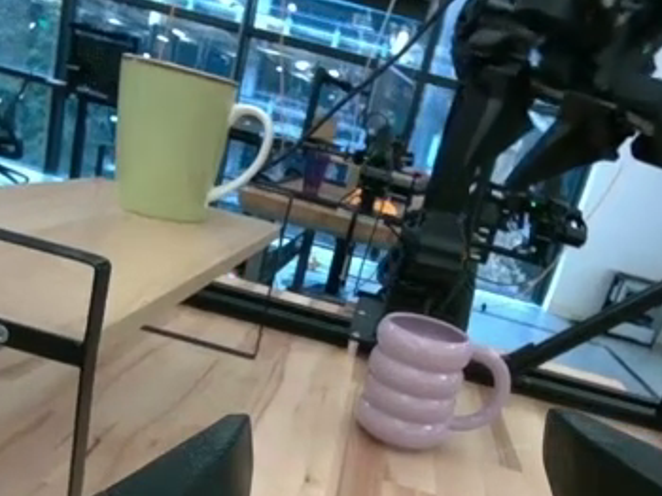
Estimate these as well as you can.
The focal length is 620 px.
Suppose a haze effect is added that grows stronger toward the top of the picture; which of the cream mug at (178, 108) or the lavender mug at (422, 353) looks hazier? -> the cream mug
On a mirror-reversed display of this view, which side of the cream mug at (178, 108) would the lavender mug at (422, 353) show up on, left or right? -> left
For a viewer looking at a mirror reflection of this photo, which item sits on the right-hand side, the lavender mug at (422, 353) or the cream mug at (178, 108)? -> the cream mug
